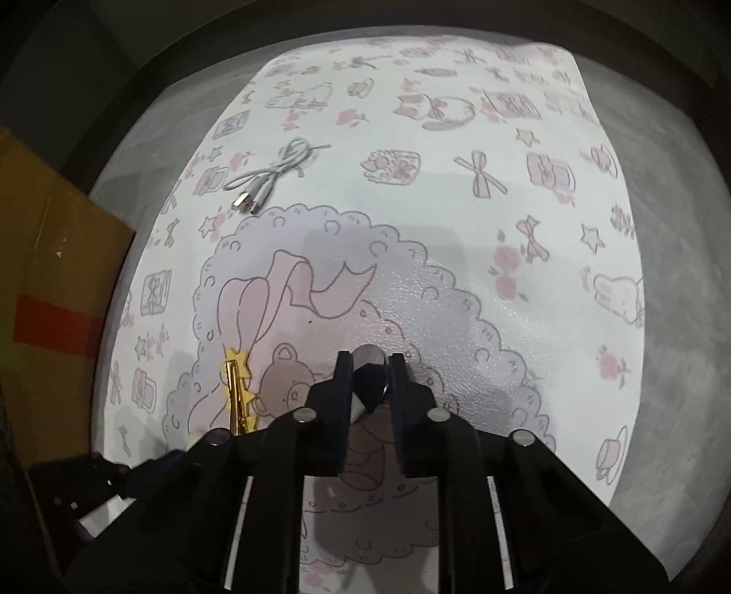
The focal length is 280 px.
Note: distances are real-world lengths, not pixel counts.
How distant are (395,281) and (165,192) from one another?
0.314 metres

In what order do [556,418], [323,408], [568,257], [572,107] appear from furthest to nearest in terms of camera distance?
[572,107] > [568,257] > [556,418] > [323,408]

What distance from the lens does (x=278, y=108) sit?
264mm

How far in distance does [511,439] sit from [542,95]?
30.8 centimetres

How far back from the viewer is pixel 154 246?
243 millimetres

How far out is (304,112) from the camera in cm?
24.9

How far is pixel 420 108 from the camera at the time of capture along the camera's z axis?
21.5 cm

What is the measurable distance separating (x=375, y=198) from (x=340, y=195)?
2.8 cm

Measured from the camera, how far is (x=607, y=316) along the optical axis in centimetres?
13.1

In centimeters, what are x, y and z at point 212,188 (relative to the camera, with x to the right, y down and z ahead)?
(-15.8, -10.4, 24.4)

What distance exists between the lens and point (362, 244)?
0.605 feet

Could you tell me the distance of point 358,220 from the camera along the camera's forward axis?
0.191 m

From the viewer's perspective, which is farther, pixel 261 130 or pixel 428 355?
pixel 261 130

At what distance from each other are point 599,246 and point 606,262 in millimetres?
13

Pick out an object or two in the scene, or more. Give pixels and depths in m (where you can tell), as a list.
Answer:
- coiled white USB cable (273, 176)
- gold clip (238, 392): 0.167 m

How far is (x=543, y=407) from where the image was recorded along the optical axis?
0.417ft

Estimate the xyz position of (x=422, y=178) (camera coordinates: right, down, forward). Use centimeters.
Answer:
(4.0, -8.1, 19.1)

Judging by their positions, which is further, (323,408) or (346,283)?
(346,283)
